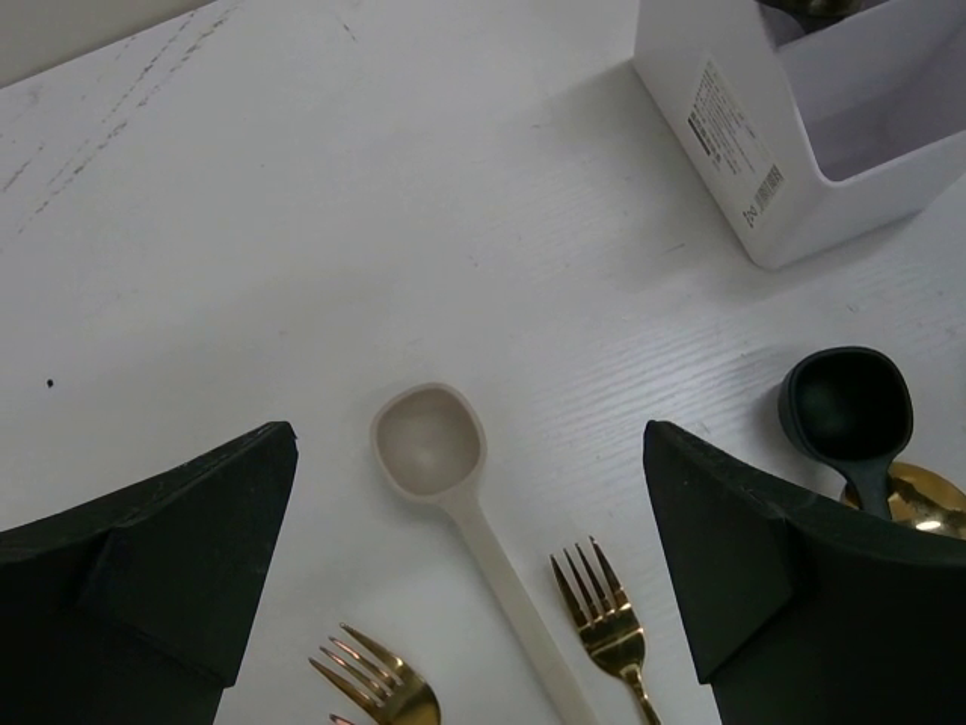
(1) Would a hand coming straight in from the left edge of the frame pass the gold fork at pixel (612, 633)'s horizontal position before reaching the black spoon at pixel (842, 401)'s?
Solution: yes
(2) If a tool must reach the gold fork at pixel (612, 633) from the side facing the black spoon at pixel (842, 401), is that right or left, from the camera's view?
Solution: right
